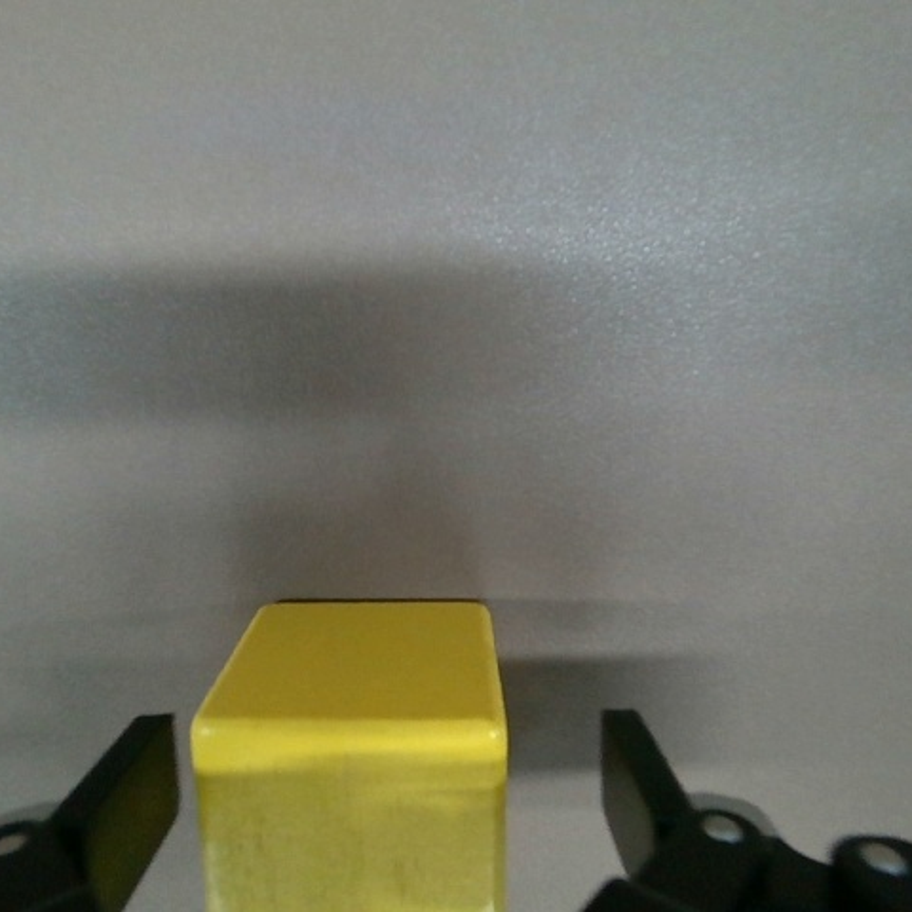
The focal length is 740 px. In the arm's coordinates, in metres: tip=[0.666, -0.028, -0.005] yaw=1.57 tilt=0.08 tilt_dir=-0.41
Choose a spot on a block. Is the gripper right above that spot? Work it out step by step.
Block: pixel (358, 705)
Where the gripper would land: (389, 726)
Gap right in the picture ≈ -0.001 m
Gap up in the picture ≈ 0.027 m
Picture right, in the arm's axes = (cos(yaw), sin(yaw)) = (cos(1.57), sin(1.57)) = (0.001, 1.000)
Picture up, in the arm's axes = (-sin(yaw), cos(yaw)) = (-1.000, 0.001)
Move = gap right × picture right + gap up × picture up = -0.001 × (0.001, 1.000) + 0.027 × (-1.000, 0.001) = (-0.027, -0.001) m
Target = tip + move = (0.666, -0.028) + (-0.027, -0.001) = (0.639, -0.029) m
Distance to move = √((-0.027)² + (-0.001)²) = 0.027 m
Lined up (within 0.02 m)? 0.027 ≥ 0.02, so no
